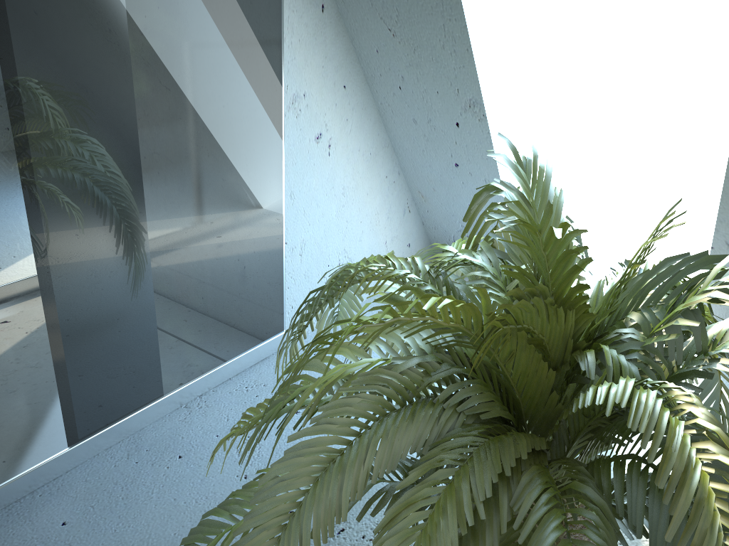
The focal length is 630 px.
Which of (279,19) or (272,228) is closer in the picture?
(279,19)

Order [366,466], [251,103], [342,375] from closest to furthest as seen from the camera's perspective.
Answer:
[366,466], [342,375], [251,103]

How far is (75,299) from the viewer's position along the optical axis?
142cm

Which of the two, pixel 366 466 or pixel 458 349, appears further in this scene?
pixel 458 349

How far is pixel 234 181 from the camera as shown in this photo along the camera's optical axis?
1716 millimetres

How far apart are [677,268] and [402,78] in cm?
127

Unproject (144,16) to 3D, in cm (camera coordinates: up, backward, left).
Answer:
(56, -137, 48)

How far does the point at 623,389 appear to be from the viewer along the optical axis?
733 mm

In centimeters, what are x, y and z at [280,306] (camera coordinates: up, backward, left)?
(-11, -203, 27)

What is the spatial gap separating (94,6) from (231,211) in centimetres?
62

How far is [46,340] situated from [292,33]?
3.34 ft

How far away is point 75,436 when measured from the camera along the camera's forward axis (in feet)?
4.97

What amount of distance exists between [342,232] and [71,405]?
1.05m

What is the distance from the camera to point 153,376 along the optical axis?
1.67 metres

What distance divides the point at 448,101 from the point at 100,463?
4.62ft

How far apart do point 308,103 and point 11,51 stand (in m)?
0.87

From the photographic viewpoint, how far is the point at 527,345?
2.80 feet

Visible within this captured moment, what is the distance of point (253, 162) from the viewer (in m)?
1.75

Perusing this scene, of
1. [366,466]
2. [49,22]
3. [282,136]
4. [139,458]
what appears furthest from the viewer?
[282,136]

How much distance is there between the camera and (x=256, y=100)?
1702 mm

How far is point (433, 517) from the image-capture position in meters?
0.77

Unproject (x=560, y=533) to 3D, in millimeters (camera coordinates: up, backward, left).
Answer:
(-305, -737, -229)

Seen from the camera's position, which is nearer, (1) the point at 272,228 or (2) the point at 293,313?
(1) the point at 272,228
